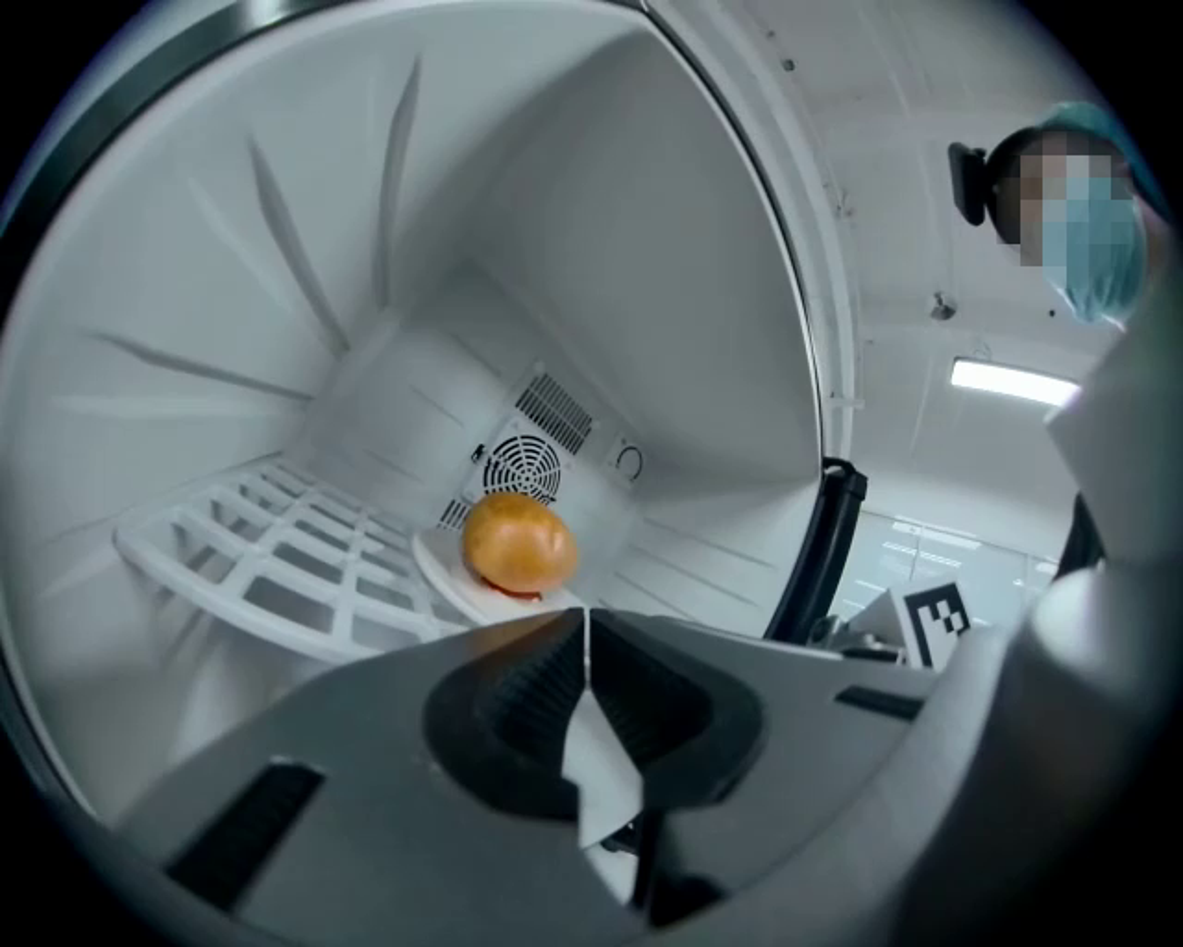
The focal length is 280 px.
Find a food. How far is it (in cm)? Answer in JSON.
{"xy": [520, 548], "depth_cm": 14.9}
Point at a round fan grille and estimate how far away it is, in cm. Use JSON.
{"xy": [524, 465], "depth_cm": 26.2}
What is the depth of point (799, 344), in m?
0.143
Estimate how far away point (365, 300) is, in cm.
11.4
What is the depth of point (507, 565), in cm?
14.8
